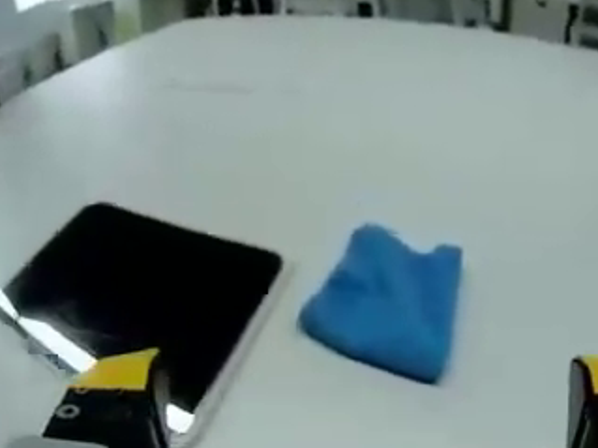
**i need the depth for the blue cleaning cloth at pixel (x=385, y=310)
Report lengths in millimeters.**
232 mm

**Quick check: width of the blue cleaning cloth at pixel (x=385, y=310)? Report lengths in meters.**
0.084 m

